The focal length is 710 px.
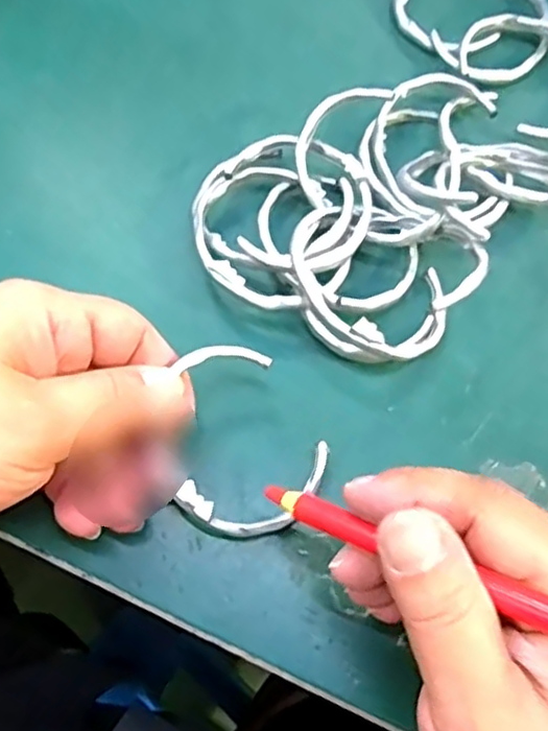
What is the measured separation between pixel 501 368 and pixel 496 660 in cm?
13.4

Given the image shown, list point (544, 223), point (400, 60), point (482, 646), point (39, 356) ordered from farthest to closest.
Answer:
point (400, 60)
point (544, 223)
point (39, 356)
point (482, 646)

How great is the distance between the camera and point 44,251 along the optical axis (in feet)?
0.990

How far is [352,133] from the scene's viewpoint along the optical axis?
1.036ft

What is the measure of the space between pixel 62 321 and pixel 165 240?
0.089 m

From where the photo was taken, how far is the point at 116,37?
0.336 meters

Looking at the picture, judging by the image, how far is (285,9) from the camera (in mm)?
345

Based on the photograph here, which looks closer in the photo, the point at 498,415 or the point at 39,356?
the point at 39,356

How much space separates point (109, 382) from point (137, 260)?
0.295 feet

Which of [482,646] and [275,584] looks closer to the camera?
[482,646]

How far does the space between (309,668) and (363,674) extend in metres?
0.018

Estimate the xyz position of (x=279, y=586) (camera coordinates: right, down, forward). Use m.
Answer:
(0.002, 0.077, 0.242)

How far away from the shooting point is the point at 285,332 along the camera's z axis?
0.281 m

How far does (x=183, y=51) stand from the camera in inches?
13.10

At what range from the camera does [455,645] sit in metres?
0.165

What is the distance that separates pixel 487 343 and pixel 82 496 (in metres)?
0.162

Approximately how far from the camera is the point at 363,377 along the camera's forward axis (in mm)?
273

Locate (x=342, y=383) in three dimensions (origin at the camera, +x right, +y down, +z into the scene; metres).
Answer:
(0.027, 0.007, 0.272)

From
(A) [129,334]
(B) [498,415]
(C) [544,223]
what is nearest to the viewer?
(A) [129,334]

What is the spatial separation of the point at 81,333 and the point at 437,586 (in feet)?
0.428

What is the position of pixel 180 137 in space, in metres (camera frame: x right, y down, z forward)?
(-0.041, -0.098, 0.314)

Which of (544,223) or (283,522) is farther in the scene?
(544,223)

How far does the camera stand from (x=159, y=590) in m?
0.242
